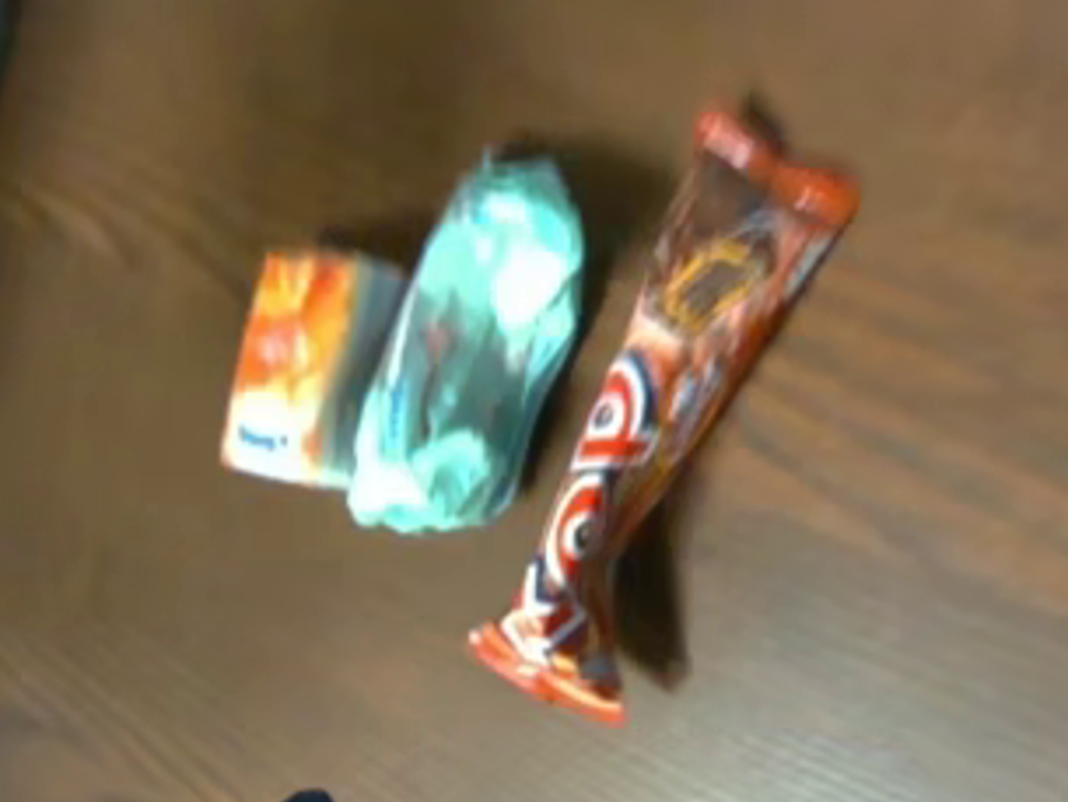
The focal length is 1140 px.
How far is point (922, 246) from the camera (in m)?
0.307
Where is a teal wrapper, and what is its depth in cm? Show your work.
Position in the image: (488, 320)
Edge pixels: (405, 529), (550, 164)
Size in the image = √((550 − 405)² + (529 − 164)²) = 393 px
Physical size ≈ 11.4 cm
Depth = focal length × physical size ÷ size in the image = 1140 × 11.4 ÷ 393 = 33.1 cm
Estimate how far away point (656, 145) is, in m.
0.348
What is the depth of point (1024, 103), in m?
0.298
